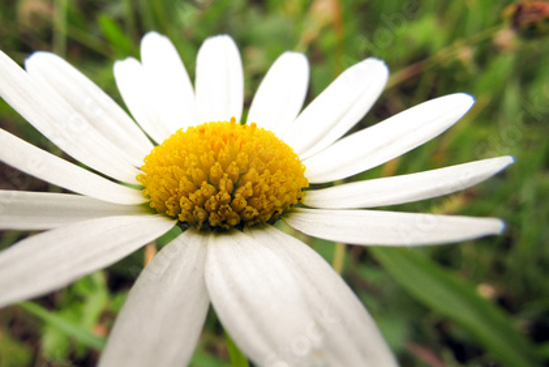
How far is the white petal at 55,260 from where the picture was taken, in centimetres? 5.4
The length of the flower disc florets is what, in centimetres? 1.6
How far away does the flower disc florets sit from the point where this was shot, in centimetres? 6.9
